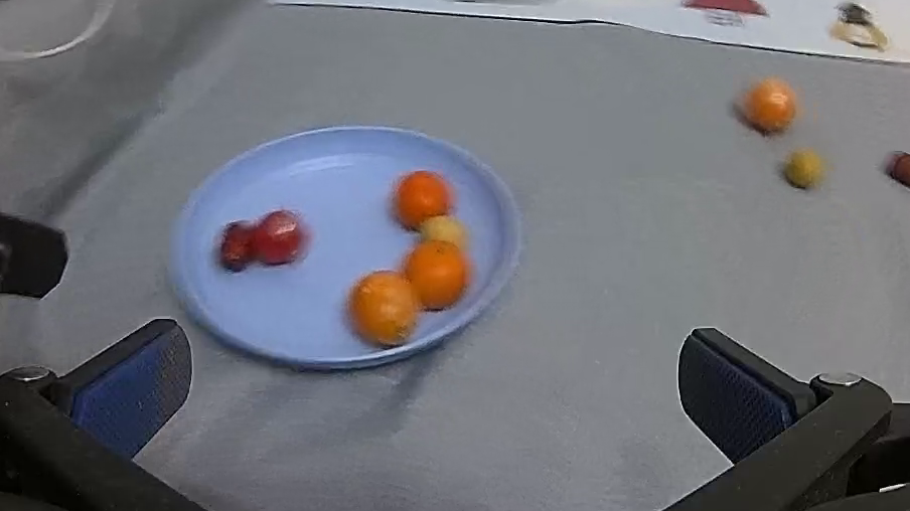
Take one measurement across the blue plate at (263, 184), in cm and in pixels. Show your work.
Real span ≈ 20.0 cm
Opposite edges: (171, 248), (517, 248)
Apparent span = 517 - 171 = 346 px
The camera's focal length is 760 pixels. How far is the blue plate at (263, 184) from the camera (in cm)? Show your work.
Distance from the camera = focal length · real span / apparent span = 760 · 20.0 / 346 = 43.9 cm
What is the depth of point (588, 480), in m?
0.322
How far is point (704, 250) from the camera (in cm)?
43.9
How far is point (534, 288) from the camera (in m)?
0.423
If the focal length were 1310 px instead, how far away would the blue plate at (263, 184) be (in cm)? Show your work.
Distance from the camera = focal length · real span / apparent span = 1310 · 20.0 / 346 = 75.7 cm
